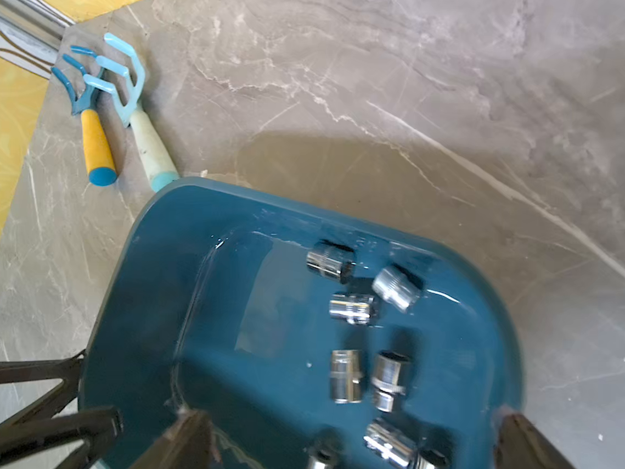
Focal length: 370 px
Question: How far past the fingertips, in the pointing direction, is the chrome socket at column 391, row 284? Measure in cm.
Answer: Roughly 11.3 centimetres.

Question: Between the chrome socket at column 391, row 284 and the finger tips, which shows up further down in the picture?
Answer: The finger tips.

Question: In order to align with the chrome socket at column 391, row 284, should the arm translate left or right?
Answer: Right.

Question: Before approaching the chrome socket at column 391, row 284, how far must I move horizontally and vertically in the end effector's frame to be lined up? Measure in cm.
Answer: Right 2.7 centimetres, down 3.6 centimetres.

